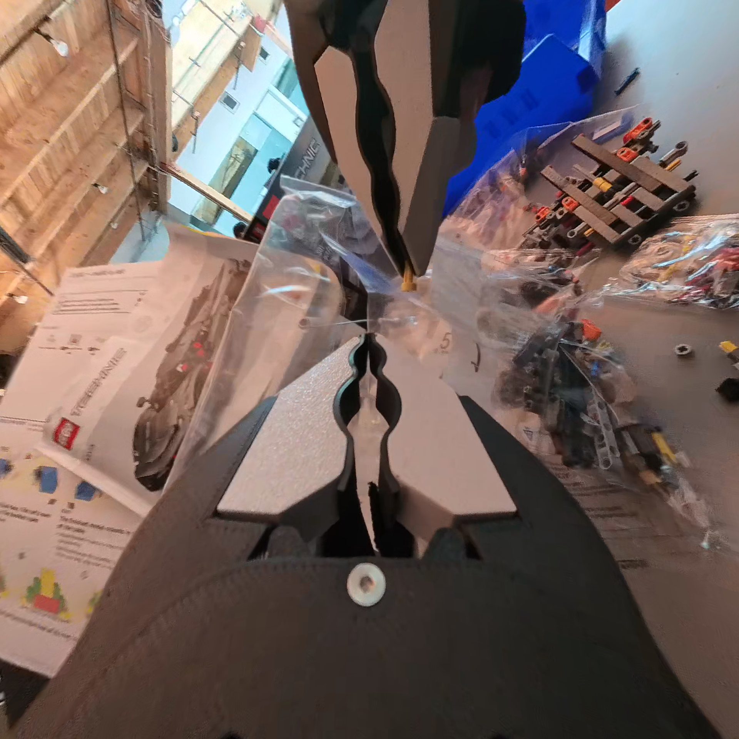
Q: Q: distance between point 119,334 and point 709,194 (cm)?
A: 53.3
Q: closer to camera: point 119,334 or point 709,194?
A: point 709,194
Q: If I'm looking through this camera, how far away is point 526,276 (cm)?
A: 30.6
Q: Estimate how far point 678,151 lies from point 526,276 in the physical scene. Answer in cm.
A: 13.0
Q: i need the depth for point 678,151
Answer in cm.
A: 23.6
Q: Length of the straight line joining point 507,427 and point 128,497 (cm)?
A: 32.3
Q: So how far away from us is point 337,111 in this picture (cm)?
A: 14.2
